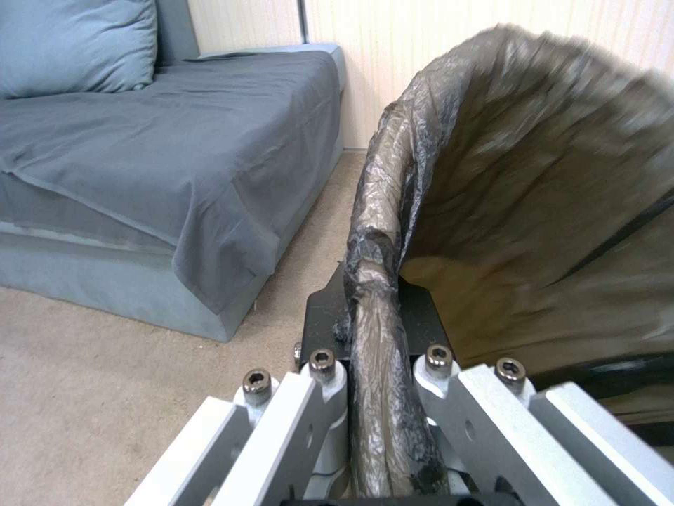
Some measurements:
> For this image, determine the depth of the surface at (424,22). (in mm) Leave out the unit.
957
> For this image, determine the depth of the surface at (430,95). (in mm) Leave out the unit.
145
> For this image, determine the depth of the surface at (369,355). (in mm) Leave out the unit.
98
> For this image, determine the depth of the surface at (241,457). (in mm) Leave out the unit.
73
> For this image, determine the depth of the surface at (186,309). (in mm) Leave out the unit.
685
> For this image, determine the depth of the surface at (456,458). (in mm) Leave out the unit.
90
